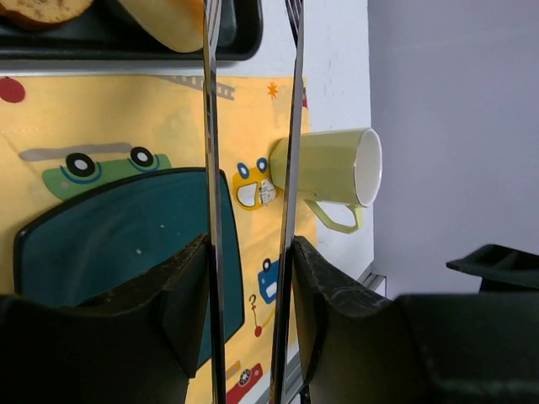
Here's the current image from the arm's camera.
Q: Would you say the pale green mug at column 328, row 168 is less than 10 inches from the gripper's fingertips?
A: yes
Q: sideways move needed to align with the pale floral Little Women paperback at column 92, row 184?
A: I'd need a view that shows the pale floral Little Women paperback, and this one doesn't.
